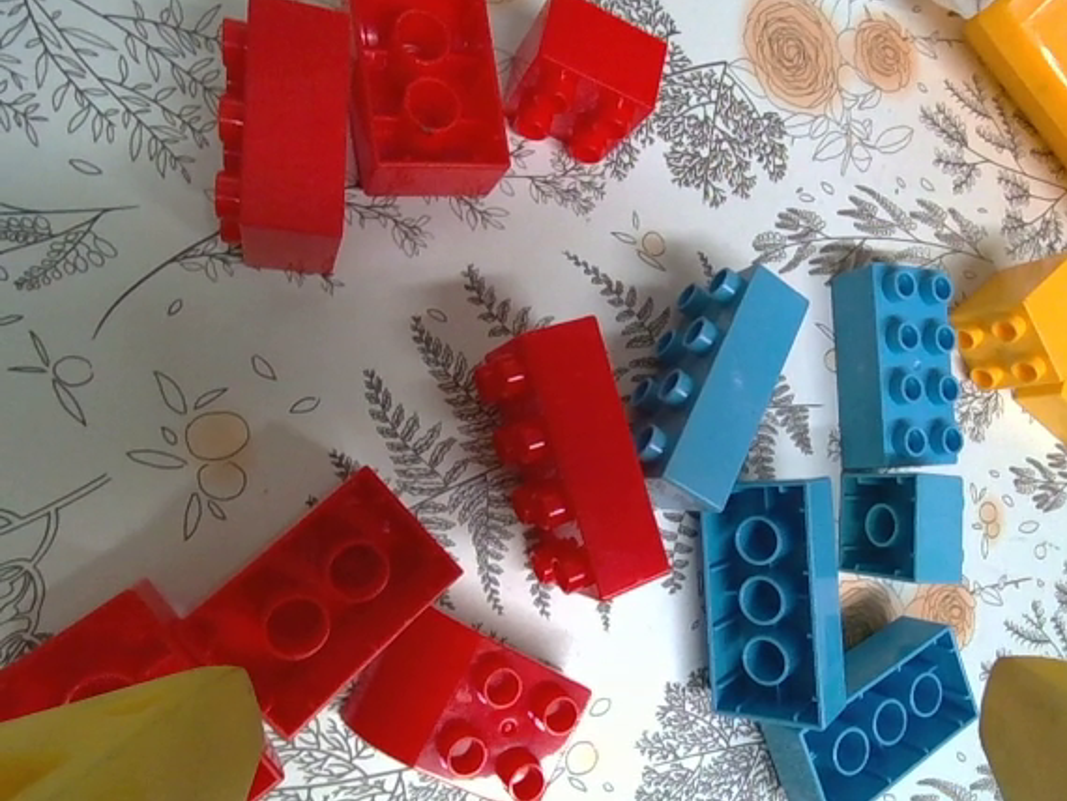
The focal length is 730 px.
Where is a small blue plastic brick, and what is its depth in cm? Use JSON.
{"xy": [775, 646], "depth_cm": 19.9}
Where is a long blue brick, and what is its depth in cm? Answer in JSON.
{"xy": [908, 706], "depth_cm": 21.3}
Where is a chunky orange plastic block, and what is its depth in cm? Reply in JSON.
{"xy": [1045, 38], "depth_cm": 24.0}
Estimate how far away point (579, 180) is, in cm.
20.5
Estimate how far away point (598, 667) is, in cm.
19.7
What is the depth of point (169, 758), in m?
0.077
